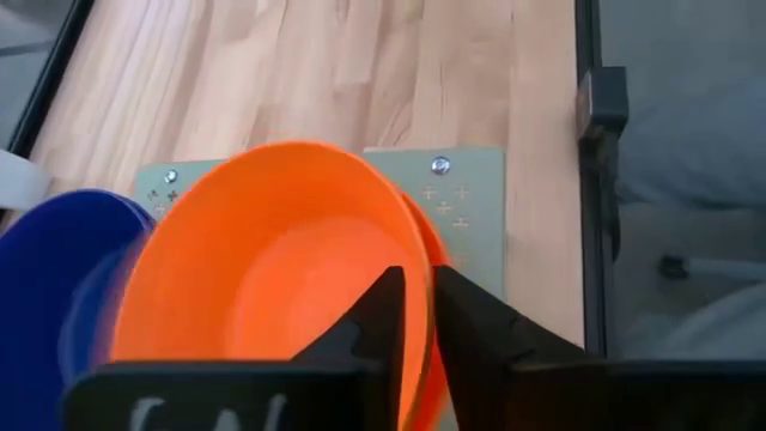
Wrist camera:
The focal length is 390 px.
How far forward must the end effector still travel before its fingertips draw level with the orange bowl @ (280, 237) in centimetres? Round it.
=> 5
to reach the blue bowl @ (67, 244) do the jaws go right? Return a boolean.
=> false
Does reaching the orange bowl @ (280, 237) mean moving the hand left or right?
=> left
